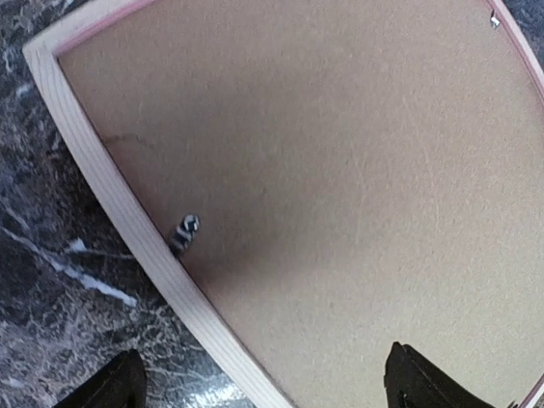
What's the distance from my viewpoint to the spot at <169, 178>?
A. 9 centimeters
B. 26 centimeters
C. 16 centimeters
C
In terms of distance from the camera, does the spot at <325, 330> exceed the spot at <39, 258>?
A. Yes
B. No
A
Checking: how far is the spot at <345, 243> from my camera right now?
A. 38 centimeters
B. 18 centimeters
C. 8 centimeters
B
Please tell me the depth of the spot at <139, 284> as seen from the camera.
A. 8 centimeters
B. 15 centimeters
B
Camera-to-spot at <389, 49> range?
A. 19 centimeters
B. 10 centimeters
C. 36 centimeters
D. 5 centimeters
A
